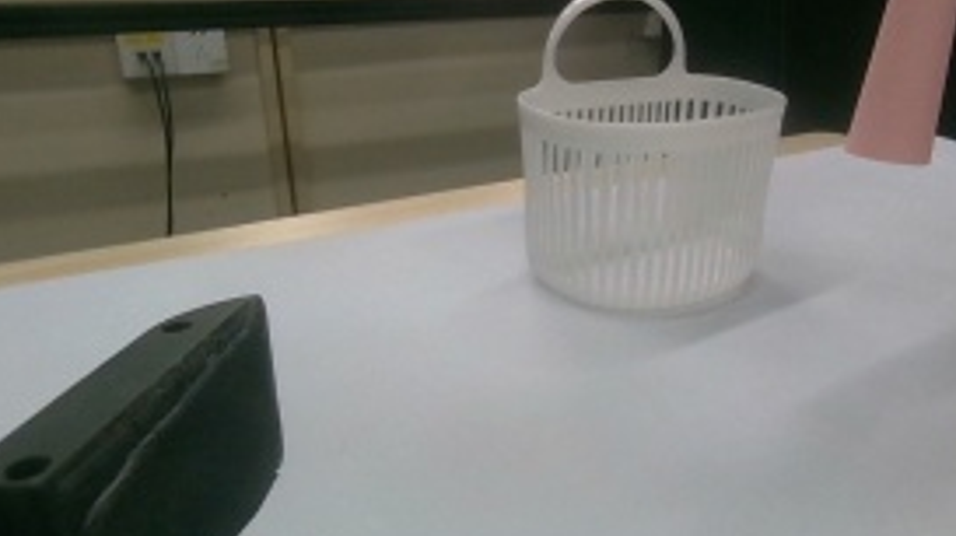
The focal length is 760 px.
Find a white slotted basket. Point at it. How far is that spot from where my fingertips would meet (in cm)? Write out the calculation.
Where the fingertips would meet: pixel (620, 327), depth ≈ 11.4 cm
White slotted basket: pixel (653, 187), depth ≈ 33.3 cm
Ahead = object depth - fingertip depth = 33.3 - 11.4 = 21.9 cm
Right of the fingertips ≈ 3.3 cm
Down from the fingertips ≈ -4.7 cm
Total distance = √(ahead² + right² + down²) = √(21.9² + 3.3² + (-4.7)²) = 22.6 cm
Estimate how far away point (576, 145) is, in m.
0.330
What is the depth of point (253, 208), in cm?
147.6
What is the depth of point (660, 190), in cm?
33.3
